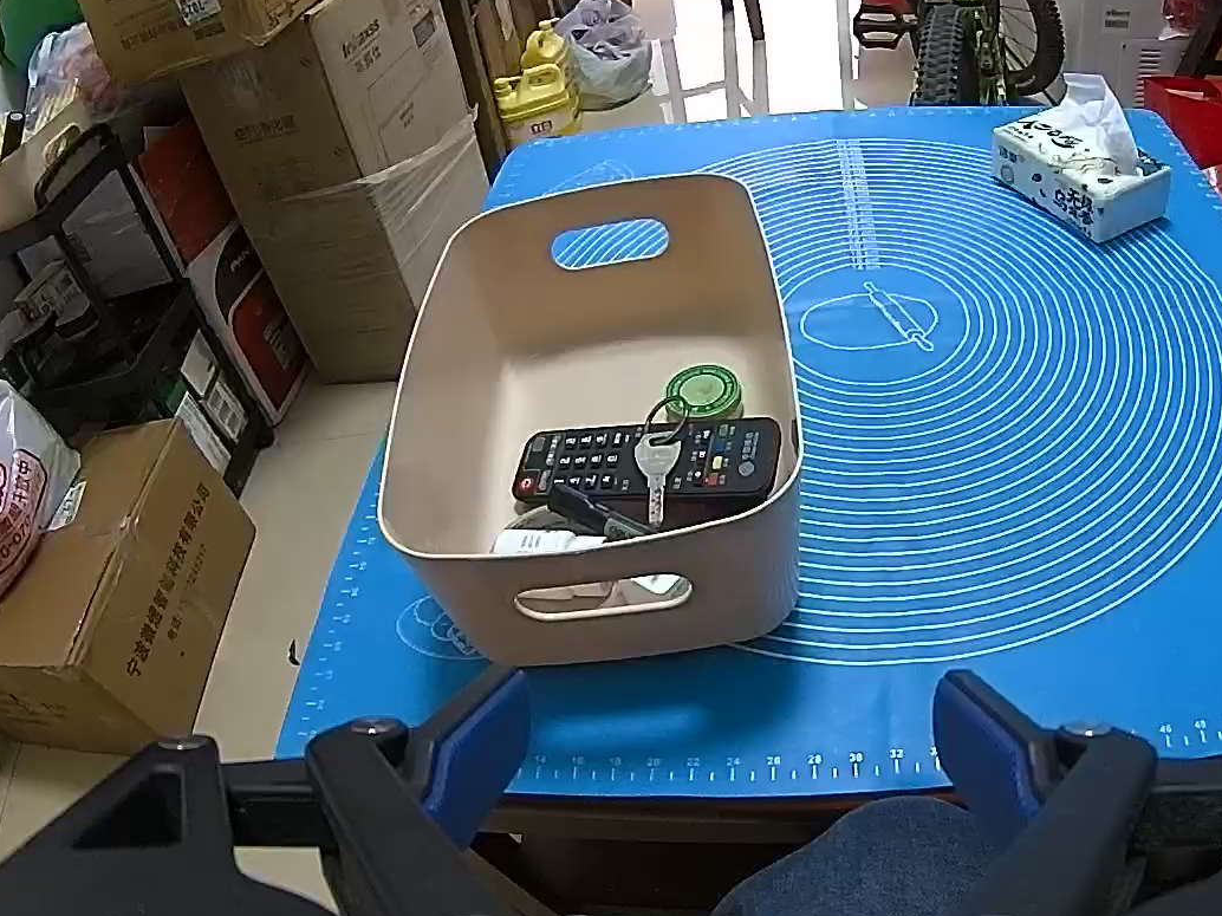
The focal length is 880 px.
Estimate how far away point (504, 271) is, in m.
0.58
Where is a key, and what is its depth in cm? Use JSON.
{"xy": [660, 465], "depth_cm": 49.2}
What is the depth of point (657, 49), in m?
2.19
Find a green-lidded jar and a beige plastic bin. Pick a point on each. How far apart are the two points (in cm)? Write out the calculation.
Green-lidded jar: at (703, 390), depth ≈ 55.7 cm
Beige plastic bin: at (453, 364), depth ≈ 52.2 cm
Difference in the image plane ≈ 15.5 cm
Depth difference = 55.7 - 52.2 = 3.5 cm
Distance = √(difference in the image plane² + depth difference²) = √(15.5² + 3.5²) = 15.9 cm
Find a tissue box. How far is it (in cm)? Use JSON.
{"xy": [1081, 171], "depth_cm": 64.2}
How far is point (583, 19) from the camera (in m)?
1.90
